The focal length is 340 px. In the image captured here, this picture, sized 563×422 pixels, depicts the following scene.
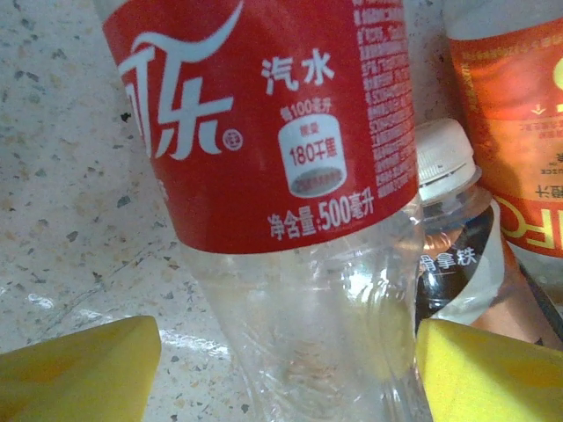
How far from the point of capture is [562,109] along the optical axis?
0.09 metres

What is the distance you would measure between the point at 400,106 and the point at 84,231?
0.10 meters

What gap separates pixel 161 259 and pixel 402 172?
84 mm

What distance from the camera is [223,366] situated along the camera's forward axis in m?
0.13

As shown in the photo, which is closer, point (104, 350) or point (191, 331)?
point (104, 350)

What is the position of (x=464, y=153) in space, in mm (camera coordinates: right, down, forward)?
(56, -17, 104)

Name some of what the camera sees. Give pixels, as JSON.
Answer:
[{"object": "red-labelled bottle", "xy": [264, 132]}]

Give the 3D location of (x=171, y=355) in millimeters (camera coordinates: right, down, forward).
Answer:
(-41, 54, 126)

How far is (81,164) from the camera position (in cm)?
10.3

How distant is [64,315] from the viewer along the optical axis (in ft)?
0.37

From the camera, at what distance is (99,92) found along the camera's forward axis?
0.326ft

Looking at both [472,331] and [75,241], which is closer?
[472,331]

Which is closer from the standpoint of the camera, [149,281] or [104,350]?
[104,350]

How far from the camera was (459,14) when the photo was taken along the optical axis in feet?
0.31

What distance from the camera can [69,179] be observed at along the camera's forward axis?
103 mm

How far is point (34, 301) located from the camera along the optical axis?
0.355 ft

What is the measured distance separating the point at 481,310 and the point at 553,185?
4.3 cm

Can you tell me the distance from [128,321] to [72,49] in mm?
76
